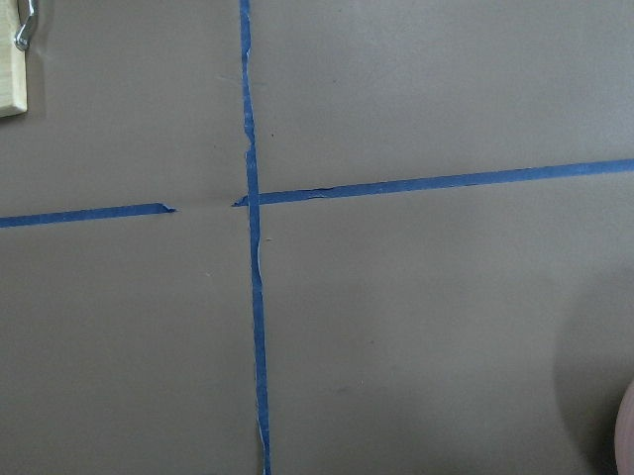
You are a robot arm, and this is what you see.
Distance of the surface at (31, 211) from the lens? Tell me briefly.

About 44.0 centimetres from the camera.

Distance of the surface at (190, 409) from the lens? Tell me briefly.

About 40.4 centimetres from the camera.

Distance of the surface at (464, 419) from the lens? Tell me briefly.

About 37.6 centimetres from the camera.

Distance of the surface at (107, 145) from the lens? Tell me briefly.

About 43.6 centimetres from the camera.

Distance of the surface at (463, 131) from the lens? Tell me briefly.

About 39.6 centimetres from the camera.

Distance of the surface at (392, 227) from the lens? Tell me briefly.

About 39.6 centimetres from the camera.

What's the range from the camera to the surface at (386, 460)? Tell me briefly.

38.1 centimetres, roughly.

